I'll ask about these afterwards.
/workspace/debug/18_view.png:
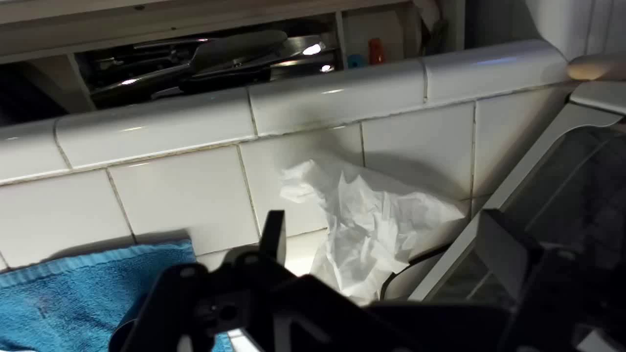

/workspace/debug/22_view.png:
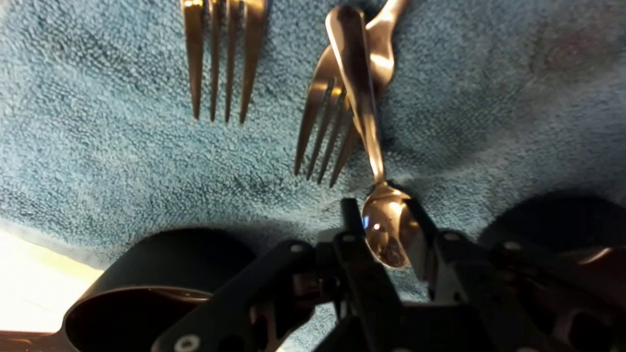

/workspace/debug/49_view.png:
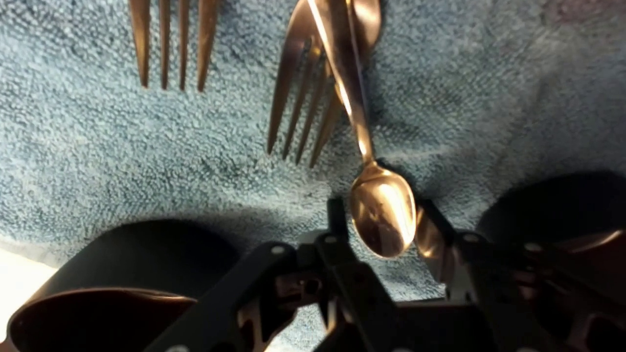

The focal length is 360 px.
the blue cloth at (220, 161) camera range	6 in
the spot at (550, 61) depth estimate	5 in
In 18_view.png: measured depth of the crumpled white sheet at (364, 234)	14 in
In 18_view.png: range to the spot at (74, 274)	13 in
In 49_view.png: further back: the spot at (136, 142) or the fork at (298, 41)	the spot at (136, 142)
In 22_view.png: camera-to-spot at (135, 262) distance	7 in
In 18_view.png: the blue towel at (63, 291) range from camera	13 in
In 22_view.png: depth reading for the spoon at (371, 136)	6 in
